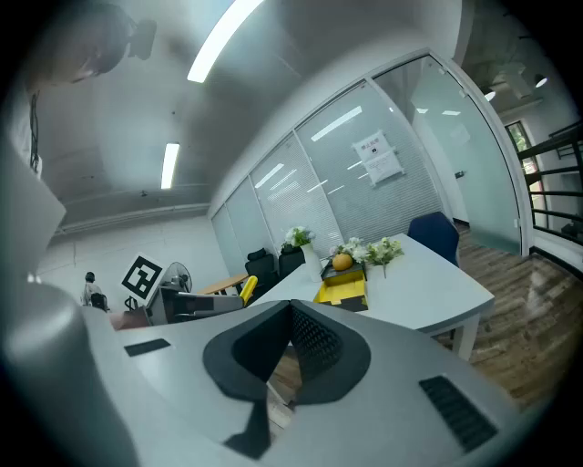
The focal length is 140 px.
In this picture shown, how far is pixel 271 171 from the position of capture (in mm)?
1991

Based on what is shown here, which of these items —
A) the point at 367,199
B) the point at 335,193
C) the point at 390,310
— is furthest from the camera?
the point at 335,193

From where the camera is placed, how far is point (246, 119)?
2090 mm

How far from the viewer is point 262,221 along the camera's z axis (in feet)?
7.571

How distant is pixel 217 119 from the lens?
6.479 ft

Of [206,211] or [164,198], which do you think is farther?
[206,211]

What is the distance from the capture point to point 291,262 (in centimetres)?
168.6

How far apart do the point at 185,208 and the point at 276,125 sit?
3044mm

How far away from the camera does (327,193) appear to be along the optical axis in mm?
1532

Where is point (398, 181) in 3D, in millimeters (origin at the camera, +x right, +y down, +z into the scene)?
(1018, -489, 1063)

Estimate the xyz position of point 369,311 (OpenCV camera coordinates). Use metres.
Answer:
(0.239, 0.240, 0.353)

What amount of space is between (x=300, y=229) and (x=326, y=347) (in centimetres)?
70.9

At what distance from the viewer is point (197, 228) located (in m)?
3.473

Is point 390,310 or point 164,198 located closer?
point 390,310

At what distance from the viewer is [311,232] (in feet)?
2.614

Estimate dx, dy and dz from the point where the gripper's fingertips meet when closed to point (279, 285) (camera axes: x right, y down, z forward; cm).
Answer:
(-8.0, 34.1, 87.1)

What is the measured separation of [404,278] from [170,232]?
449.9cm

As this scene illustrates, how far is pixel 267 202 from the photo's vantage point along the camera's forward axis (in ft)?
7.106

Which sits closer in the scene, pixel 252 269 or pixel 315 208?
pixel 315 208

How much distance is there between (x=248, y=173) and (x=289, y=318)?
258.5 cm

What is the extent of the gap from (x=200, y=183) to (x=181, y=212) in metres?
1.082

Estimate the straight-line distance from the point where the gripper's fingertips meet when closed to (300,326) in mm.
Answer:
27

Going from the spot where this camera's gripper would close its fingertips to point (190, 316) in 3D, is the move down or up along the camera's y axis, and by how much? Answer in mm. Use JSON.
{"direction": "down", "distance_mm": 68}

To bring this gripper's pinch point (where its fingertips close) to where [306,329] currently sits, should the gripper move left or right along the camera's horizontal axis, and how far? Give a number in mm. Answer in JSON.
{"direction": "right", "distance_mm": 17}

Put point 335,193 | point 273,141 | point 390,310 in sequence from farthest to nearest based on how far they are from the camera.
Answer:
point 273,141
point 335,193
point 390,310

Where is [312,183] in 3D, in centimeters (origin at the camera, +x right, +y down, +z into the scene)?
(26.9, -59.9, 162.0)

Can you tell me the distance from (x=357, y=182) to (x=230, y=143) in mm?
2665
